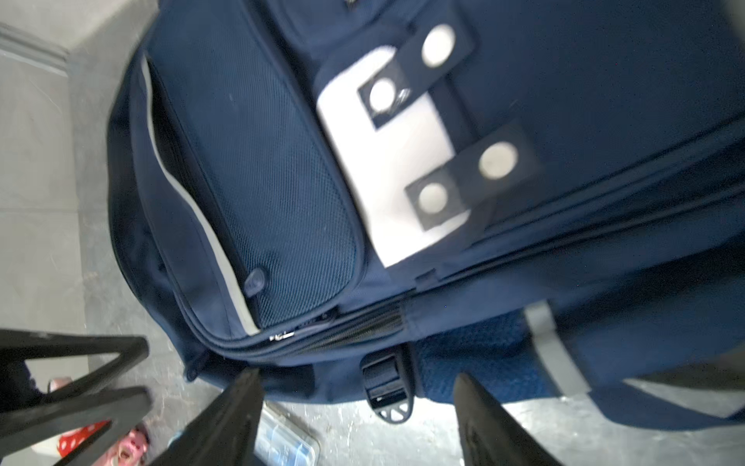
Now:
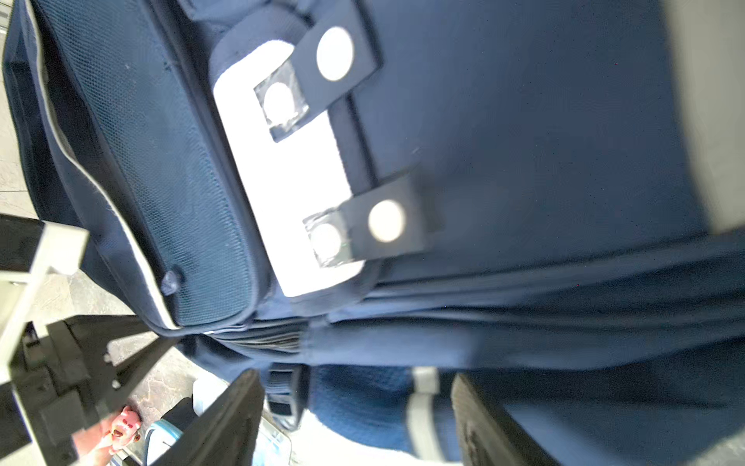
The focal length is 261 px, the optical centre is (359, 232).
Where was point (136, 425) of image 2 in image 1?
[143, 448]
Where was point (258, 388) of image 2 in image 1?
on the gripper
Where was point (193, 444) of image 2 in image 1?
on the gripper
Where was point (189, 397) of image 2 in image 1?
hidden
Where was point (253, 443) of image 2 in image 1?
on the gripper
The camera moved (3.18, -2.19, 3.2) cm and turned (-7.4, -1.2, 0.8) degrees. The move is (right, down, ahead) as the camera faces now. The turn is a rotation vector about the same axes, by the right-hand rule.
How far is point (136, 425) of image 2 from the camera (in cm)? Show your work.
In image 1: (143, 448)
Lens distortion: small, but non-square pixels can throw off triangulation
Estimated depth ≈ 40.3 cm
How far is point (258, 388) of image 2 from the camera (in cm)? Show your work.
In image 1: it moves with the camera, so can't triangulate
Estimated depth ≈ 9.0 cm
